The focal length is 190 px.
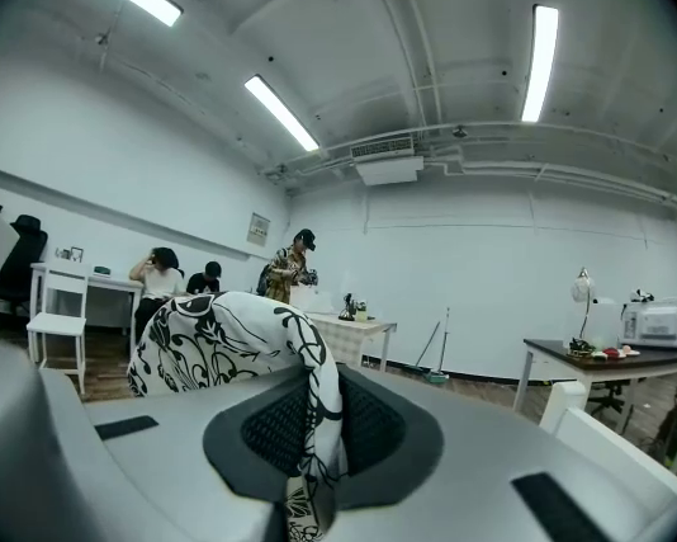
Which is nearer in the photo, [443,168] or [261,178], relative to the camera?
[443,168]

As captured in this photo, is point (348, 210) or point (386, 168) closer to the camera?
point (386, 168)

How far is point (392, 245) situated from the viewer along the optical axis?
9.592ft

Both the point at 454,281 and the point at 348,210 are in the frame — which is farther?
the point at 348,210

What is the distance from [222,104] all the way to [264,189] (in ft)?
5.414

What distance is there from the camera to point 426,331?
2.494 meters

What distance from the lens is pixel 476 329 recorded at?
219.4 centimetres

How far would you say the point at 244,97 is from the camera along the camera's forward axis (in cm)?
186.8

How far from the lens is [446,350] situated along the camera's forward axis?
231.6cm

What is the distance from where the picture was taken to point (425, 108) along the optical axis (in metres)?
2.046

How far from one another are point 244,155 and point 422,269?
3526mm

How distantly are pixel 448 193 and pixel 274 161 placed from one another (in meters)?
2.983

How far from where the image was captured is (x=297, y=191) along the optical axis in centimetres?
393.3

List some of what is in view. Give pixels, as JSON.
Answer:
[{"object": "fabric", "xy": [223, 338]}]

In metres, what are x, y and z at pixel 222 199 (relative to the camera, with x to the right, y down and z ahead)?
(-1.843, -1.134, 2.626)

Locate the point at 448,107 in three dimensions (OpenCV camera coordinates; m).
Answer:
(1.567, -2.277, 1.971)

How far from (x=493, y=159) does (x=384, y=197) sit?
6.258 feet

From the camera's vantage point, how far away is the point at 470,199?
2.478m
